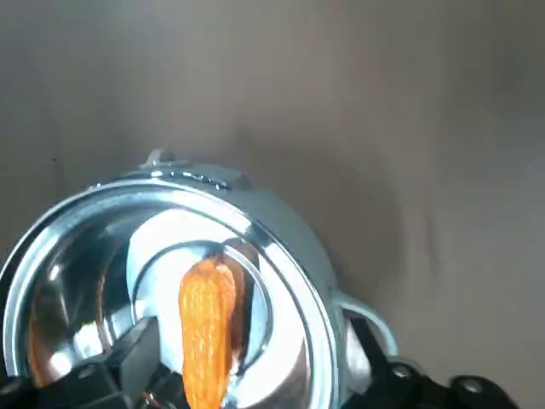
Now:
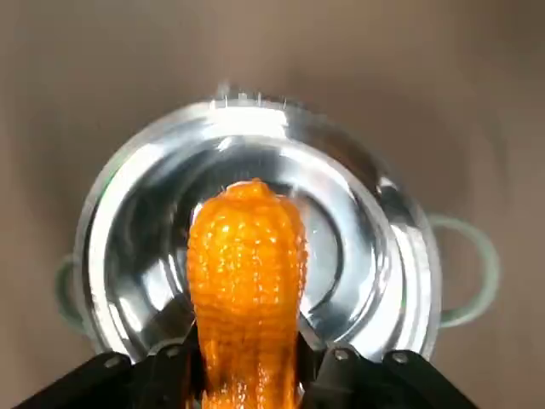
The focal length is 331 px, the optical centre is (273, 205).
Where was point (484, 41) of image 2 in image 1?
[434, 122]
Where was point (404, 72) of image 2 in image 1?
[358, 140]
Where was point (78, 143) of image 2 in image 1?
[31, 170]
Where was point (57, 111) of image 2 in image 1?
[12, 135]
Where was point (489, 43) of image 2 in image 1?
[437, 124]
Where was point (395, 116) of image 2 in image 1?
[347, 181]
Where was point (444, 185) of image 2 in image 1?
[389, 253]
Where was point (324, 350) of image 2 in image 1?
on the gripper
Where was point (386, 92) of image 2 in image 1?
[340, 157]
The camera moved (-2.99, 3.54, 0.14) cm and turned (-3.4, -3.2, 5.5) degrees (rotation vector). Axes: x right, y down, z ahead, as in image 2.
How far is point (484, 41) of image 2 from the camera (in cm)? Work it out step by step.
In image 1: (434, 122)
Lens distortion: small
Corrected for the turn = (434, 122) rotated by (3.4, 3.2, -5.5) degrees = (451, 81)
Shift in y = 81 - 41 = 40 px
Pixels from centre = 81 - 205 = -124 px
Depth = (focal length * move down - pixels from centre * move ahead) / shift = (331 * 3.54 - (-124) * 0.14) / 40 = (1171.74 - (-17.36)) / 40 = 1189.1 / 40 = 29.7 cm
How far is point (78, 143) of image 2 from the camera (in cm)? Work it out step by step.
In image 1: (31, 170)
Lens distortion: small
Corrected for the turn = (31, 170) rotated by (3.4, 3.2, -5.5) degrees = (54, 174)
Shift in y = 174 - 143 = 31 px
Pixels from centre = 174 - 205 = -31 px
Depth = (focal length * move down - pixels from centre * move ahead) / shift = (331 * 3.54 - (-31) * 0.14) / 31 = (1171.74 - (-4.34)) / 31 = 1176.08 / 31 = 37.9 cm
